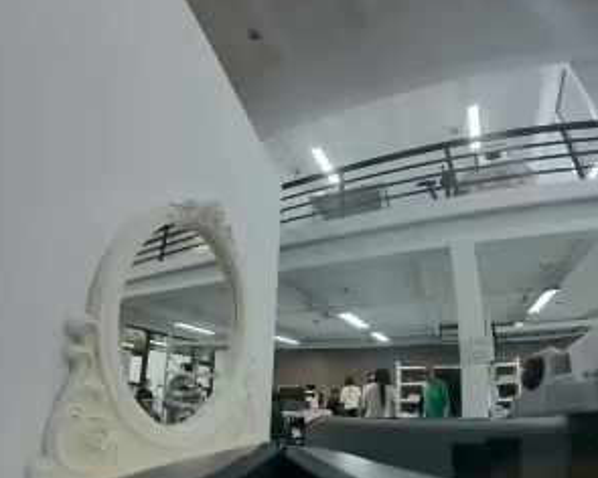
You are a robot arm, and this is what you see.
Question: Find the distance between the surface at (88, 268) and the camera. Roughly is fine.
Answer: approx. 59cm

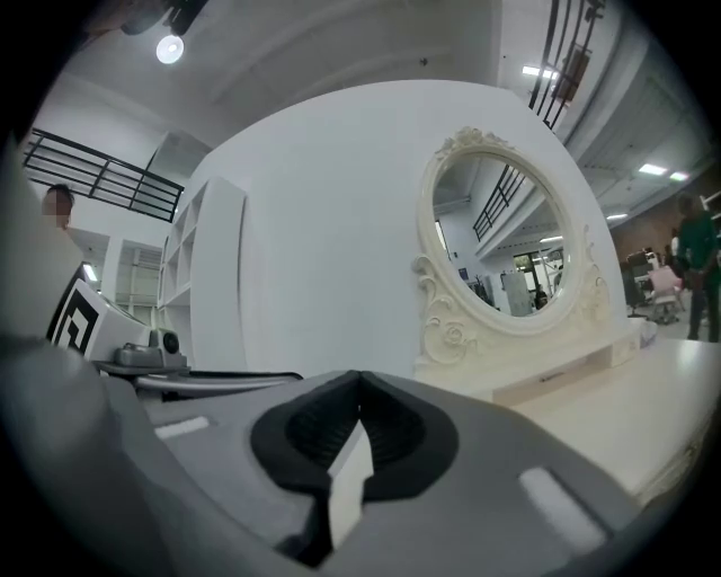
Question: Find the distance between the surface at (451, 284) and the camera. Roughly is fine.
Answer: approx. 42cm

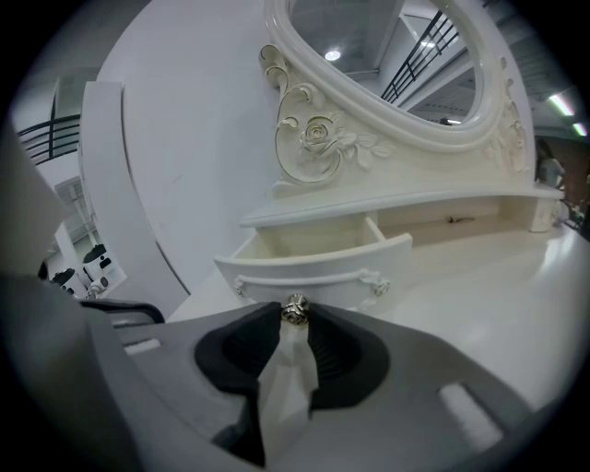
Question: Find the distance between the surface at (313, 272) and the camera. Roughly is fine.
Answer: approx. 10cm

